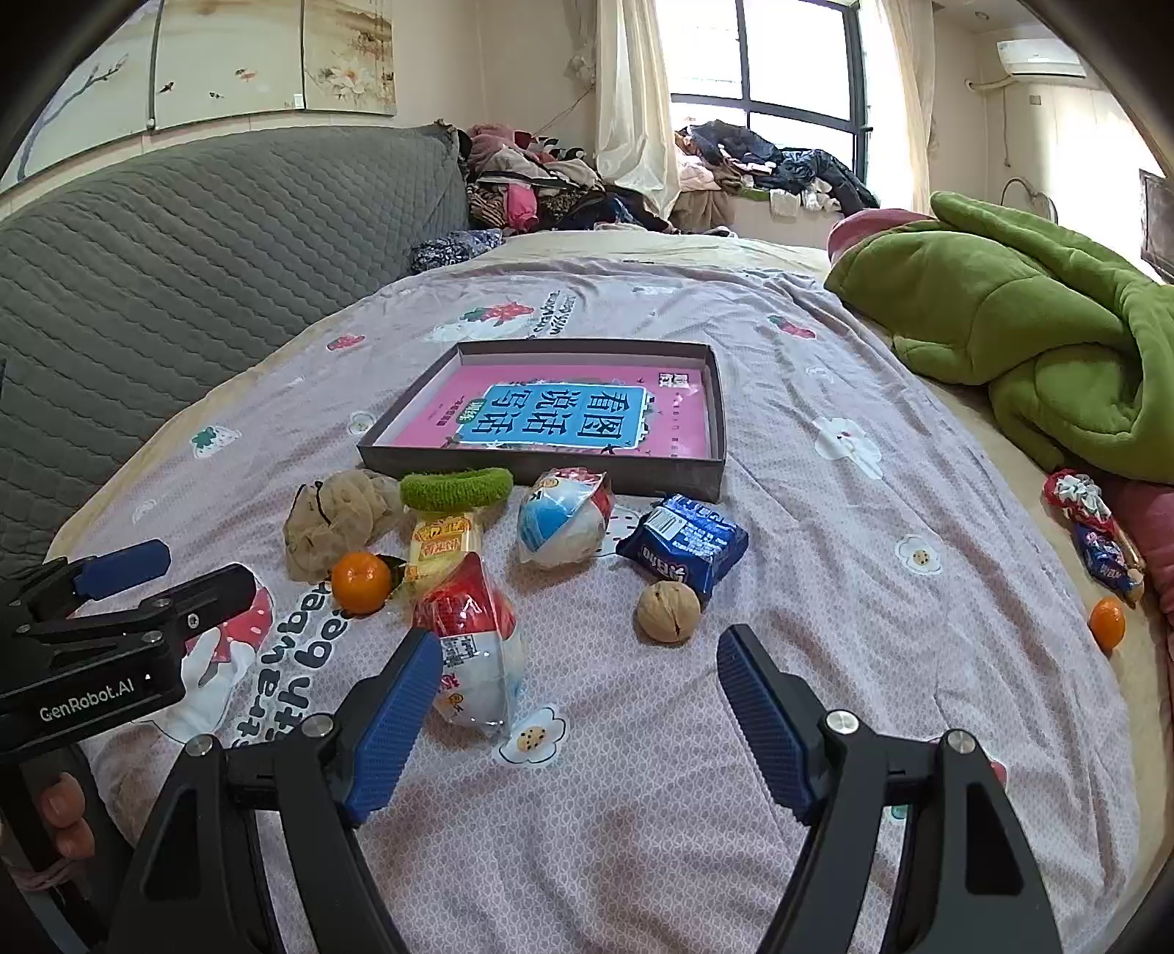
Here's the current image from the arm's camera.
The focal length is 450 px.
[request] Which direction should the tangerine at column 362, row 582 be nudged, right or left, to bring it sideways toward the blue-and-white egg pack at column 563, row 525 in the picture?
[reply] Right
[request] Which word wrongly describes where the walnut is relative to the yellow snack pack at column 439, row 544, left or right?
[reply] Left
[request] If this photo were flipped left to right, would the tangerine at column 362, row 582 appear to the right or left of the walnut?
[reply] Right
